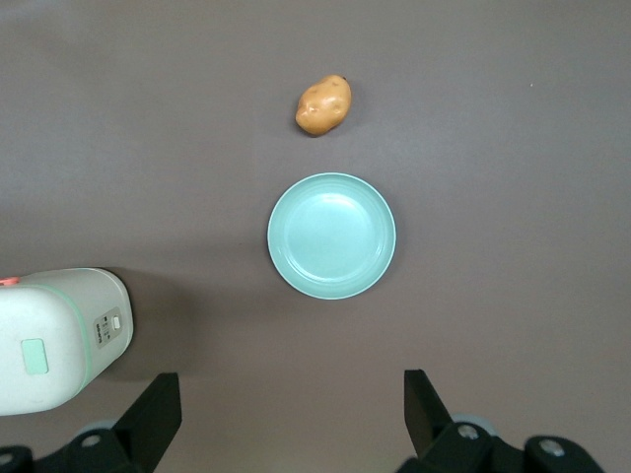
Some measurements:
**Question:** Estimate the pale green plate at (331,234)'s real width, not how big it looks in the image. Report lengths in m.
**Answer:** My estimate is 0.197 meters.

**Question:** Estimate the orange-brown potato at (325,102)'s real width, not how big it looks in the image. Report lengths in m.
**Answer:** My estimate is 0.087 meters.

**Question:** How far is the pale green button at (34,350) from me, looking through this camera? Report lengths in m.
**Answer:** Maybe 0.449 meters.

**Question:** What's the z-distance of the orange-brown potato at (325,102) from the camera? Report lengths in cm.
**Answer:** The depth is 53.5 centimeters.

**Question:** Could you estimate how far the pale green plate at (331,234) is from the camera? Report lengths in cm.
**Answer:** I'd say 60.2 centimeters.

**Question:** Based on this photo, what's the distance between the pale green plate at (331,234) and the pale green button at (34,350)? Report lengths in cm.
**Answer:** roughly 41.6 centimeters

